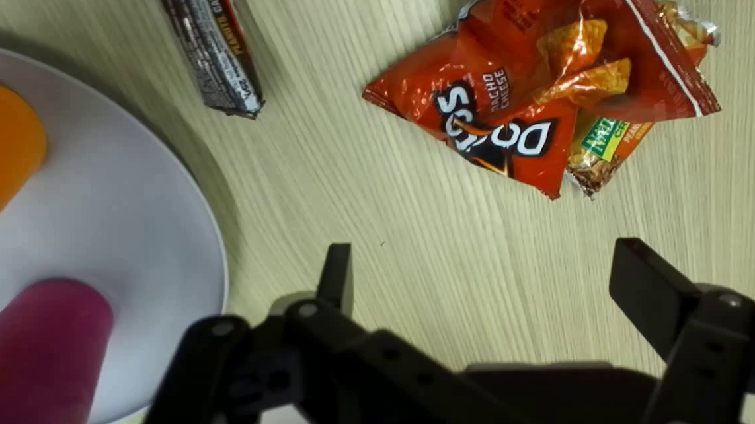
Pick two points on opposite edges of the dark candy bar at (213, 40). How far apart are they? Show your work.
True size ≈ 3.2 cm
Opposite edges: (184, 53), (241, 28)
Size in the image = sqrt((241 - 184)^2 + (53 - 28)^2) = 62 px
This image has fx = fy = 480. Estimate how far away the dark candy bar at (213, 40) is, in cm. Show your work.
Distance = focal length * true size / size in the image = 480 * 3.2 / 62 = 24.8 cm
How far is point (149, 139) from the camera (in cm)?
26.2
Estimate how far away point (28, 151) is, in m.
0.243
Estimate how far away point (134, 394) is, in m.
0.336
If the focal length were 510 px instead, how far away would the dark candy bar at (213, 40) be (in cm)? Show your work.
Distance = focal length * true size / size in the image = 510 * 3.2 / 62 = 26.3 cm
